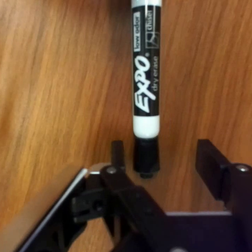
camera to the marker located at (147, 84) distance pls approx. 14.6cm
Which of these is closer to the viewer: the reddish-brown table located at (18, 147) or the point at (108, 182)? the point at (108, 182)
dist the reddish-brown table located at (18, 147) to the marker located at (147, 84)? approx. 9.1cm
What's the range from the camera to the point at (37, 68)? approx. 15.4cm
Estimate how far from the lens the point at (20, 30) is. approx. 14.9cm
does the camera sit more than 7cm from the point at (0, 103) yes
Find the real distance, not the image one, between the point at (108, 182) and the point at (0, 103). approx. 9.0cm
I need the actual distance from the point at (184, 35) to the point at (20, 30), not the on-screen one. approx. 9.9cm
